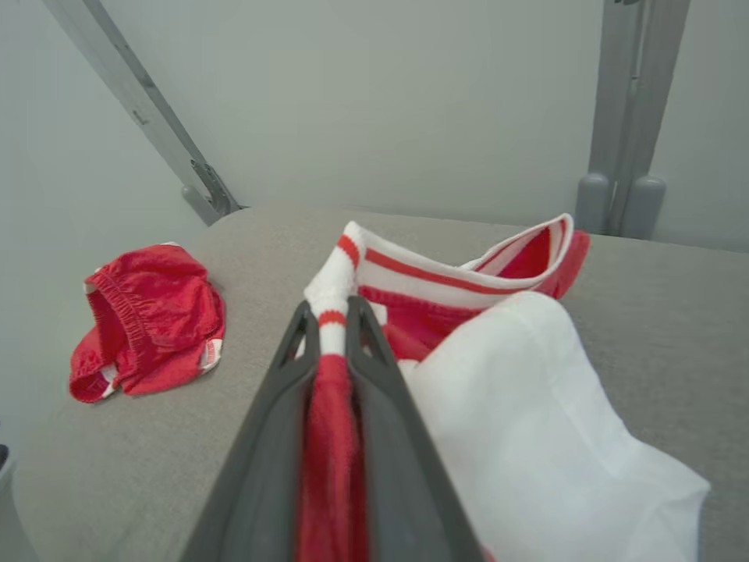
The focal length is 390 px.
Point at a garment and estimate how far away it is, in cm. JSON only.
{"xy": [150, 346], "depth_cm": 40.9}
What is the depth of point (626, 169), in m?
0.518
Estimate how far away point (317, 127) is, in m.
0.779
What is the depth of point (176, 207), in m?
1.098
